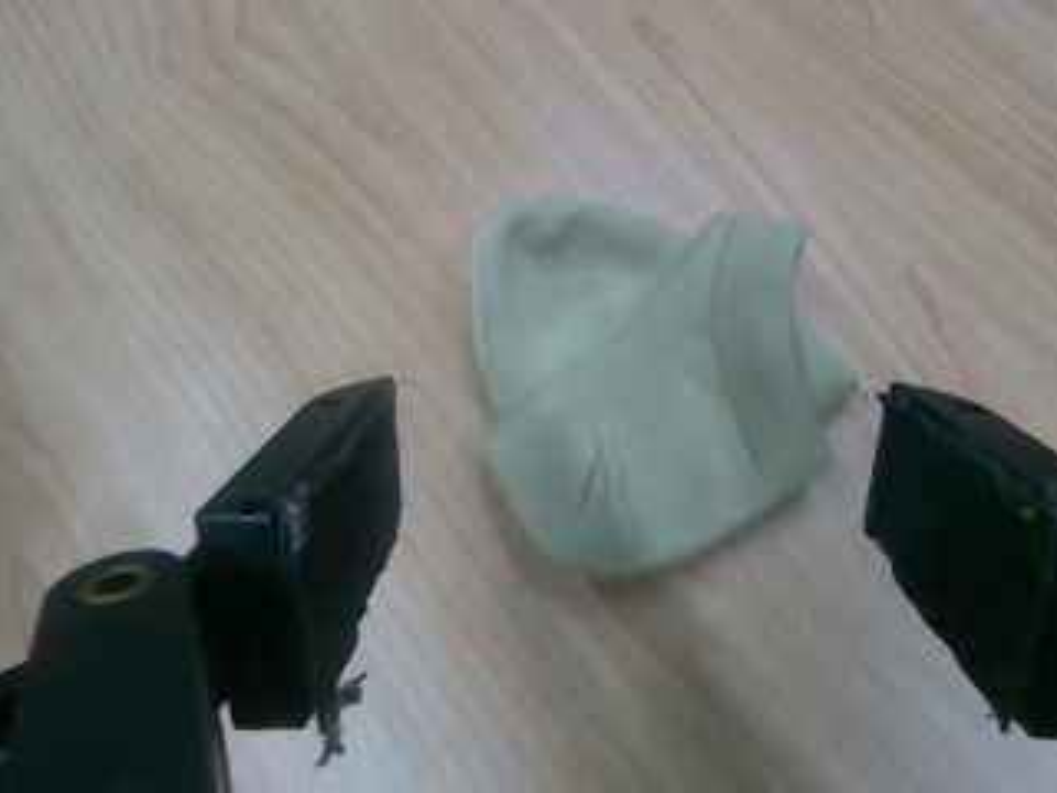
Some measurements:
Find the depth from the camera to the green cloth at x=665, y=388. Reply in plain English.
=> Along the camera's viewing axis, the green cloth at x=665, y=388 is 16.9 cm out.
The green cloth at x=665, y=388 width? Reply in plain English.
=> The green cloth at x=665, y=388 measures 8.6 cm across.
